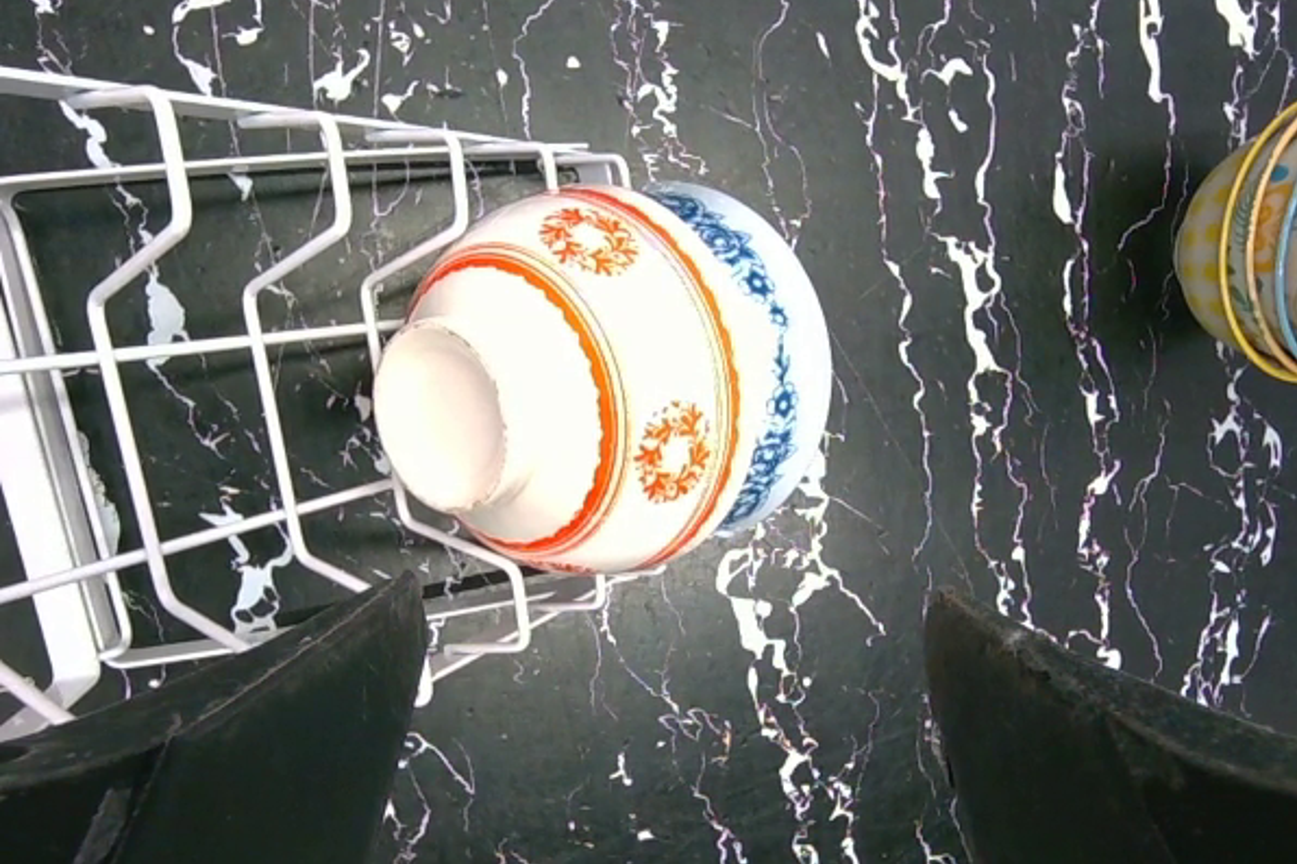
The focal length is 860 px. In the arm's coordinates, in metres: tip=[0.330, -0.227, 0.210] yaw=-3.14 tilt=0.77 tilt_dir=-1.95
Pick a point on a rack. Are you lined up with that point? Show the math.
Rack: pixel (79, 616)
Where the gripper would land, going straight down: (581, 523)
Gap right in the picture ~ -0.142 m
Gap up in the picture ~ -0.043 m
Picture right, in the arm's axes = (cos(yaw), sin(yaw)) = (cos(-3.14), sin(-3.14)) = (-1.000, -0.002)
Picture up, in the arm's axes = (-sin(yaw), cos(yaw)) = (0.002, -1.000)
Move = gap right * picture right + gap up * picture up = -0.142 * (-1.000, -0.002) + (-0.043) * (0.002, -1.000) = (0.142, 0.043) m
New position = tip + move = (0.330, -0.227) + (0.142, 0.043) = (0.472, -0.184) m
Length of the move = sqrt(0.142**2 + 0.043**2) = 0.148 m
Lined up (within 0.02 m)? 0.148 >= 0.02, so no
